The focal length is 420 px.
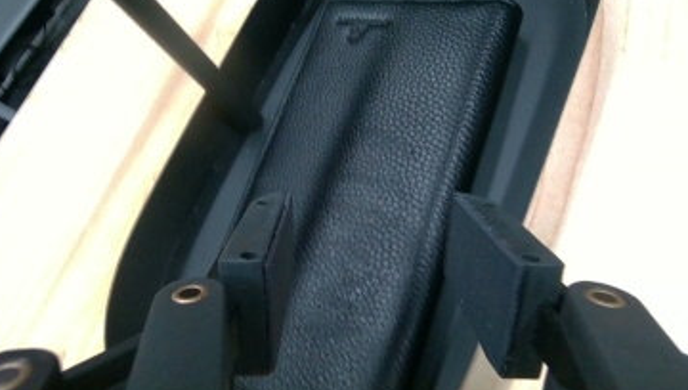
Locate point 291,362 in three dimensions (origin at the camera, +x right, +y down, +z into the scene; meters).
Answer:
(-0.020, 0.063, 0.153)

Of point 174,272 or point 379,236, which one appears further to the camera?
point 174,272

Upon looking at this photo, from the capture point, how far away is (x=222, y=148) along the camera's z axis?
219 mm

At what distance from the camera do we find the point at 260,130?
22.2 centimetres

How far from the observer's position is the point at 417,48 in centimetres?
18.4

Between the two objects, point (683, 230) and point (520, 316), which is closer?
point (520, 316)

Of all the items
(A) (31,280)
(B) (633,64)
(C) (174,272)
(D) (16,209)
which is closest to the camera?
(B) (633,64)

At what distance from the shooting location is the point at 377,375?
0.468 feet

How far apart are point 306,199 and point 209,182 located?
0.068 m

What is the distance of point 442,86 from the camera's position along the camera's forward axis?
17.3cm

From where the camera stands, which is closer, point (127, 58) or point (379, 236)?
point (379, 236)

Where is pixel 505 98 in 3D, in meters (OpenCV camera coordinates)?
(0.070, -0.042, 0.183)

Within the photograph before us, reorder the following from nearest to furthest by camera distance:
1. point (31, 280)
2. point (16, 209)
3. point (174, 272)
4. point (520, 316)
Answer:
1. point (520, 316)
2. point (174, 272)
3. point (31, 280)
4. point (16, 209)

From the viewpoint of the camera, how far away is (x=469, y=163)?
0.162m

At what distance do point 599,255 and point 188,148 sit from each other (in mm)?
181

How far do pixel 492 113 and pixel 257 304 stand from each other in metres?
0.133

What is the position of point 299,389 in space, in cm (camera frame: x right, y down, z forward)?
(-1.7, 7.1, 14.9)

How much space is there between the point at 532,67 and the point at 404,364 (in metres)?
0.136

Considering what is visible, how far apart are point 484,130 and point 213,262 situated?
0.450ft

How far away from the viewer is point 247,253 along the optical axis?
75mm

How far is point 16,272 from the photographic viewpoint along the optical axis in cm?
24.9

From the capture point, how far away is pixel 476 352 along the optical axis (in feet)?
0.497

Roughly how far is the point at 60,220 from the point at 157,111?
0.301ft
